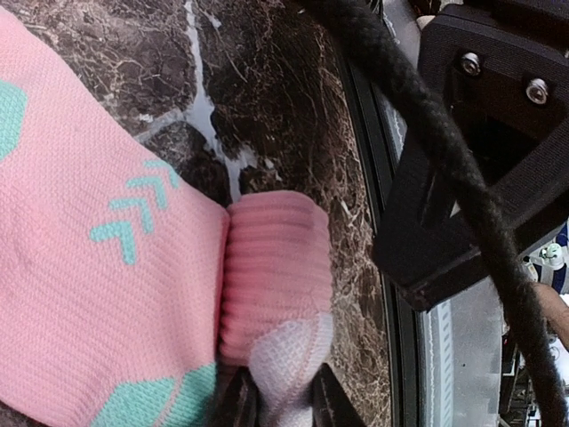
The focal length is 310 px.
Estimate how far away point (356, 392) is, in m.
0.148
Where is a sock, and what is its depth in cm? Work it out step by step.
Position in the image: (277, 279)
Endpoints: (221, 309), (329, 309)
Size in the image = 329 − 221 = 108 px
Real size ≈ 3.1 cm
Depth = focal length × real size / size in the image = 310 × 3.1 / 108 = 8.9 cm
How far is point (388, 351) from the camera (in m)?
0.175
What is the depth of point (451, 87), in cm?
7.3
